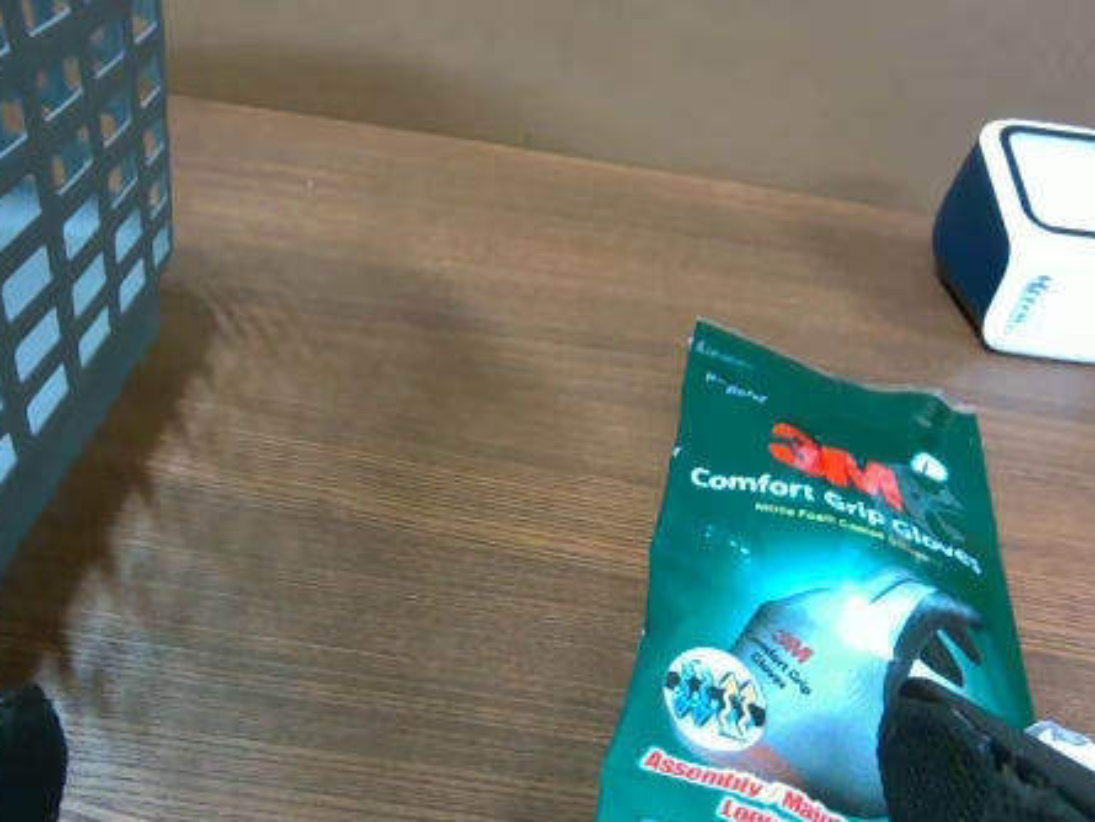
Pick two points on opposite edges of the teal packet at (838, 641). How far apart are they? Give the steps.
Physical size ≈ 13.1 cm
Opposite edges: (647, 602), (1024, 679)
Apparent size = √((1024 − 647)² + (679 − 602)²) = 385 px
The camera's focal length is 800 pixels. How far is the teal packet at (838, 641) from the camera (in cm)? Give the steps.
Depth = focal length × physical size ÷ apparent size = 800 × 13.1 ÷ 385 = 27.2 cm
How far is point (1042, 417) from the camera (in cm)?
40.0
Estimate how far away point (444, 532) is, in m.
0.309
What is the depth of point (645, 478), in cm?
34.2
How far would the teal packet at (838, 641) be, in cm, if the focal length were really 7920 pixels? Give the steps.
Depth = focal length × physical size ÷ apparent size = 7920 × 13.1 ÷ 385 = 269.5 cm
